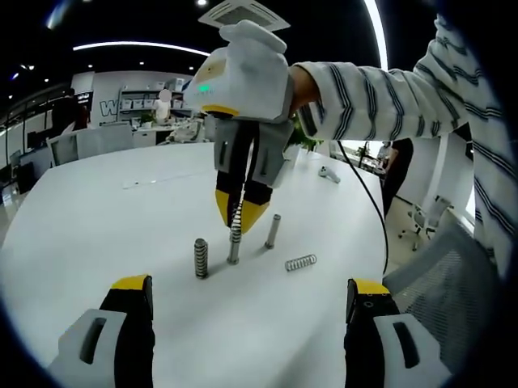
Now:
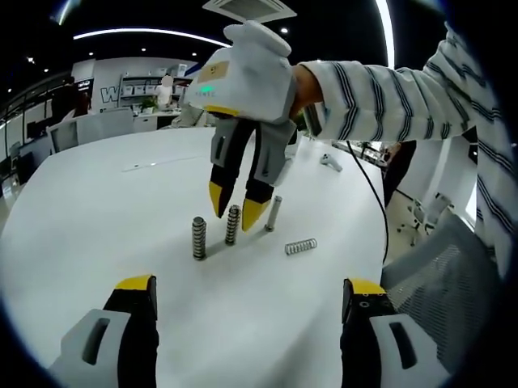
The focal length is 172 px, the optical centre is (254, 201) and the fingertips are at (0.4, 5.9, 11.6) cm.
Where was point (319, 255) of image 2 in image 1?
[319, 270]
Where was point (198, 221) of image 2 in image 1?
[200, 242]
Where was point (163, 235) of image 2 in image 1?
[165, 255]
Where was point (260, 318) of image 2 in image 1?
[261, 334]
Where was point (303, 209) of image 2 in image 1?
[302, 224]
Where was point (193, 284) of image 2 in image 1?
[195, 302]
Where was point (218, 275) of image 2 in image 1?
[221, 293]
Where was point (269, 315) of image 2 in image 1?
[270, 330]
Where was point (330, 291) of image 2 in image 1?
[331, 304]
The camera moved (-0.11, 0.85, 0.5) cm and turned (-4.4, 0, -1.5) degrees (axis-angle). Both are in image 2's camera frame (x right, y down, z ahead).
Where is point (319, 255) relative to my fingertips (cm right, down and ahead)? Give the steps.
In image 1: (319, 270)
Lens distortion: too large to triangulate
Depth ≈ 23.9 cm
Right of the camera ≈ 9.9 cm
Down from the camera ≈ 8.3 cm
Offset = (right, down, depth) - fingertips = (9.9, 8.3, 23.9) - (0.4, 5.9, 11.6) = (9.5, 2.4, 12.3) cm
Would closing now pinch that exact spot? no
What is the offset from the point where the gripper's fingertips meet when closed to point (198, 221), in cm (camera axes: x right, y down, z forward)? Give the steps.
In image 1: (200, 242)
Lens distortion: small
With the camera's turn undone = (200, 242) rotated by (4.4, 0, 1.5) degrees = (200, 227)
Parallax in y = 227 - 221 = 6 px, too small to triangulate
Depth ≈ 17.0 cm
Right of the camera ≈ -5.7 cm
Down from the camera ≈ 2.1 cm
Offset = (right, down, depth) - fingertips = (-5.7, 2.1, 17.0) - (0.4, 5.9, 11.6) = (-6.1, -3.8, 5.4) cm
Would closing now pinch that exact spot? no
